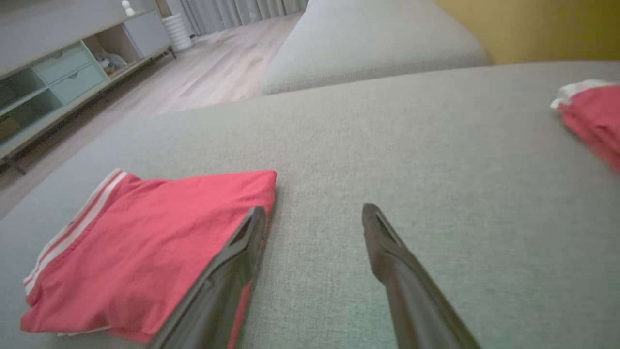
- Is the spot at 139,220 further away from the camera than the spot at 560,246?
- Yep.
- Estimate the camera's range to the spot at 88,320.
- 179mm.
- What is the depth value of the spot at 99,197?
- 253mm.
